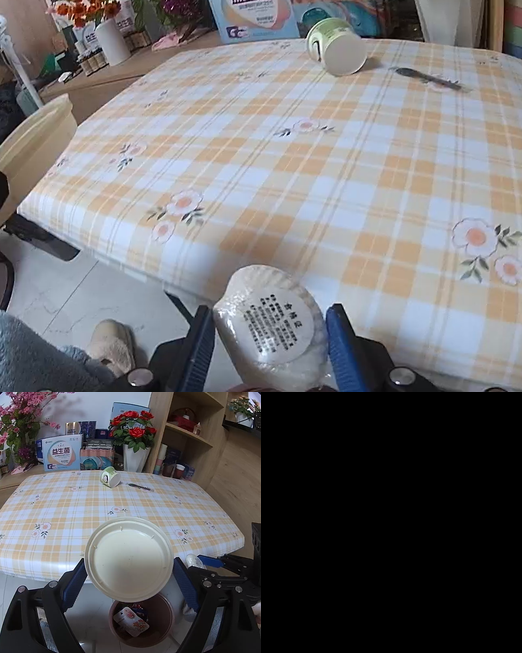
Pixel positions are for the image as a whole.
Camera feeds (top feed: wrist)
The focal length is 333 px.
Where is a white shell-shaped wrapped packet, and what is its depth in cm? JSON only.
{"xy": [276, 335], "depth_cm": 11.3}
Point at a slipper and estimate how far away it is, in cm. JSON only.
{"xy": [115, 346], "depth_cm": 70.2}
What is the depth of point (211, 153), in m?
0.375
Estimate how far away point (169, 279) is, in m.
0.285
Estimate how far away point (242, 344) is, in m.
0.115
